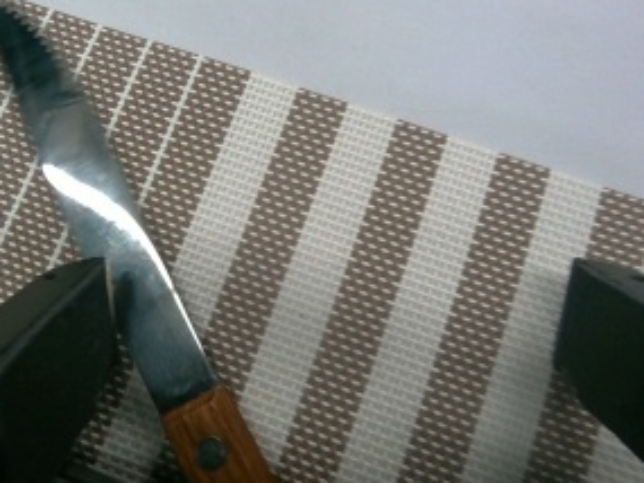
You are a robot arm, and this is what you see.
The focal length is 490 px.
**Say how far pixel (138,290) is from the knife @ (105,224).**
Best guess: 0.6 inches.

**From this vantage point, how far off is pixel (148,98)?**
4.2 inches.

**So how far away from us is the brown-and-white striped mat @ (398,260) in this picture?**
I'd say 4.0 inches.

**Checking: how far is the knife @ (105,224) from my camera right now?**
Depth: 3.9 inches.

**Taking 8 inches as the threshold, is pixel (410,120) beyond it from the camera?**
No.

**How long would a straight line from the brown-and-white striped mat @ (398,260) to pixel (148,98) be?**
I'd say 2.6 inches.

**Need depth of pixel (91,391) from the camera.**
3.0 inches from the camera.

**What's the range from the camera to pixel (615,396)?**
I'd estimate 3.0 inches.

